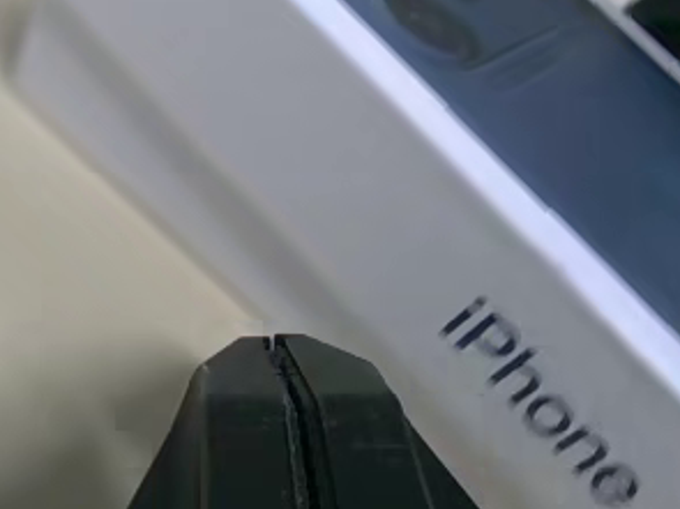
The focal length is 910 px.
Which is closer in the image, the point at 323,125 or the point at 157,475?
the point at 157,475

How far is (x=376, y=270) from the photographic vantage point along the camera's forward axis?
11.6 cm

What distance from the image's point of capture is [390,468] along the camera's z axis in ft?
0.23

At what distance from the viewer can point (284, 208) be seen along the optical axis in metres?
0.12

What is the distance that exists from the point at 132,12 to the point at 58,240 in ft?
0.11

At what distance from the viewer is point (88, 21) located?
0.414 ft

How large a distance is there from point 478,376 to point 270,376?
0.128 feet

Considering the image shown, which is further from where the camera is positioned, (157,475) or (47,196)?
(47,196)

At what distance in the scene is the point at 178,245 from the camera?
0.443ft

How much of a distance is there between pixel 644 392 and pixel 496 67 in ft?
0.16

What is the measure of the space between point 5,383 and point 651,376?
7.3cm

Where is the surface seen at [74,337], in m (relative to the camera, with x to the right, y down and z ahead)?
(-0.035, 0.011, 0.115)

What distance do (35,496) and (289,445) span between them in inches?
1.62

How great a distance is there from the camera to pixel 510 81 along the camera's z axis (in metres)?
0.13

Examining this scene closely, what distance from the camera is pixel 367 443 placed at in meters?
0.07

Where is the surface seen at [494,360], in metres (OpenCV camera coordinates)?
(0.018, 0.013, 0.112)

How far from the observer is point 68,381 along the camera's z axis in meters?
0.11

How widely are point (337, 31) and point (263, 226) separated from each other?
29mm

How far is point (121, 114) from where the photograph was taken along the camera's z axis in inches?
5.10

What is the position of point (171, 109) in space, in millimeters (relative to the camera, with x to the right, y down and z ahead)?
(-23, -20, 124)
